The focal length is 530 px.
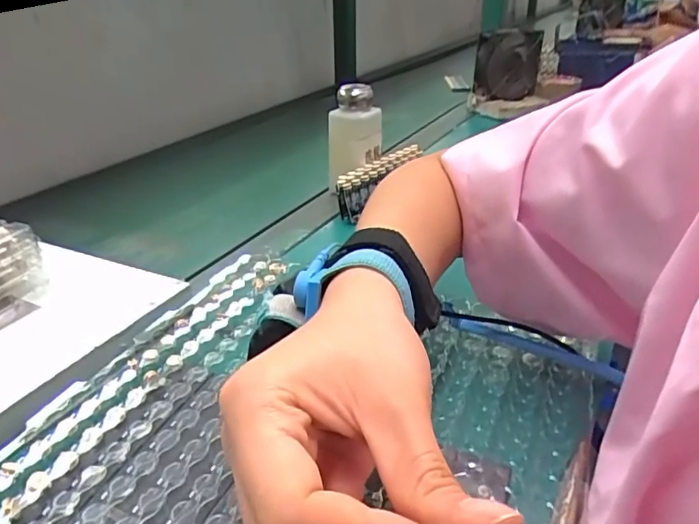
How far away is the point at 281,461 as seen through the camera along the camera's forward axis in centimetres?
13.6

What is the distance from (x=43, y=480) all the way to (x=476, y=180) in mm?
294

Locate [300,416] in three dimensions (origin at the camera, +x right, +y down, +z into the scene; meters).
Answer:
(-0.014, 0.043, 0.149)

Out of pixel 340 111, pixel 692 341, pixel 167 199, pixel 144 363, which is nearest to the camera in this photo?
pixel 692 341

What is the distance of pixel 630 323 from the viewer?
0.946 ft

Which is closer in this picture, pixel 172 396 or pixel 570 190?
pixel 570 190

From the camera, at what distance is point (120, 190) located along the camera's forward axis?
2.707 feet

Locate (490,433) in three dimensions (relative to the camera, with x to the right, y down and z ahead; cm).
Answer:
(8.2, 9.9, 30.6)

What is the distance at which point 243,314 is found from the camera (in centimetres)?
41.5

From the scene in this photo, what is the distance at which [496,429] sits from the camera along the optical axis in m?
0.308

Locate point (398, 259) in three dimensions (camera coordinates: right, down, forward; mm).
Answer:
(22, -1, 238)

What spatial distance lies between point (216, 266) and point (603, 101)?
369mm

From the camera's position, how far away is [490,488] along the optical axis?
0.277 meters

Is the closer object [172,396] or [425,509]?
[425,509]

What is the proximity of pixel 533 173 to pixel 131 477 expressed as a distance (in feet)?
0.895

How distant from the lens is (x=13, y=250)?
42.2 cm

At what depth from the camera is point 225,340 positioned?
0.386m

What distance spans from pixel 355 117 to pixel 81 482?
0.470 meters

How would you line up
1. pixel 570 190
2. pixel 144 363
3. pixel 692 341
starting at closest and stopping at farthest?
pixel 692 341 < pixel 570 190 < pixel 144 363

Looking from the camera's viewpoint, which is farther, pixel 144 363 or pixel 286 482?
pixel 144 363

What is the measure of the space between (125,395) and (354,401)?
23.2cm

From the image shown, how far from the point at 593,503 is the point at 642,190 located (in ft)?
0.540

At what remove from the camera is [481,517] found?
128 mm
